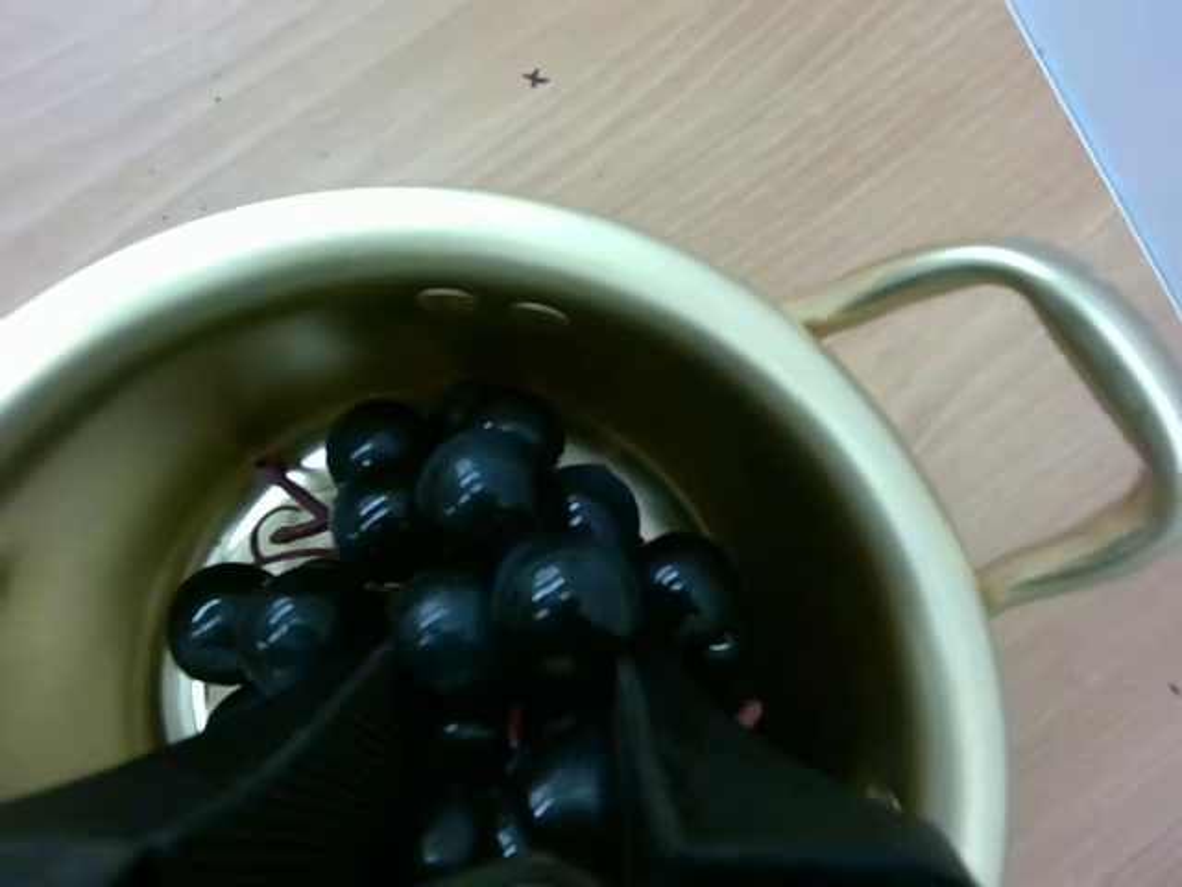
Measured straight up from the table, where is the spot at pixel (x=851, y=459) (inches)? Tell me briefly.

It's 2.8 inches up.

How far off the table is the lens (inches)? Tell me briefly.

It's 6.6 inches up.

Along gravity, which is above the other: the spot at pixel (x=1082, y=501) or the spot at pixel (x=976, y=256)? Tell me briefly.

It's the spot at pixel (x=976, y=256).

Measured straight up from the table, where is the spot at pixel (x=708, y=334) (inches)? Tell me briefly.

It's 2.8 inches up.

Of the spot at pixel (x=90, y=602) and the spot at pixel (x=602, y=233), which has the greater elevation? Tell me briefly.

It's the spot at pixel (x=602, y=233).

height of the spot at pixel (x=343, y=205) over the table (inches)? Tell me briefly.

Its height is 2.8 inches.

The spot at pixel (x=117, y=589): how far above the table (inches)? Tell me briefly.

Its height is 0.9 inches.

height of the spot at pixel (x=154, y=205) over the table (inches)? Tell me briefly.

It's 0.0 inches up.

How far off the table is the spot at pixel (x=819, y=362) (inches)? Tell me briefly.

Its height is 2.9 inches.

